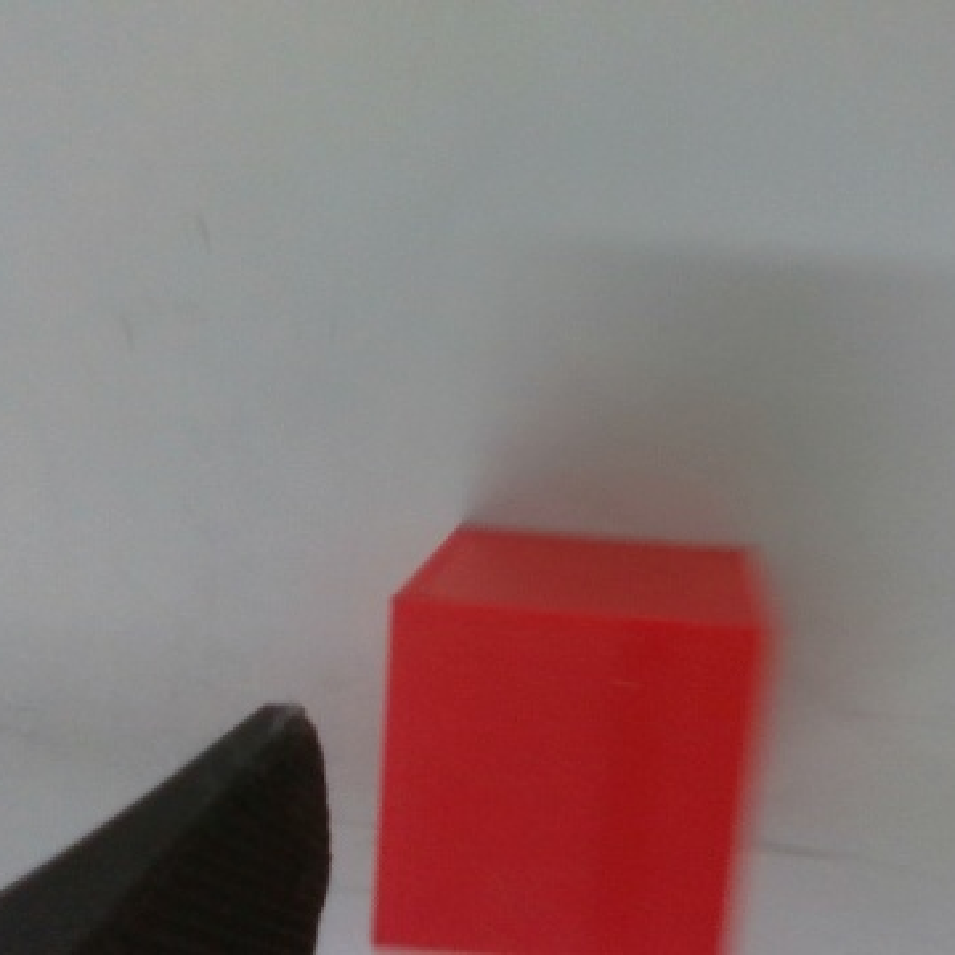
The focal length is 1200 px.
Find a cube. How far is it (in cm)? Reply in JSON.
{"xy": [569, 770], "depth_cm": 15.6}
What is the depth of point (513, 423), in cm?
19.5
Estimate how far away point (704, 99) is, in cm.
18.5
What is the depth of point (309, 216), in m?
0.189
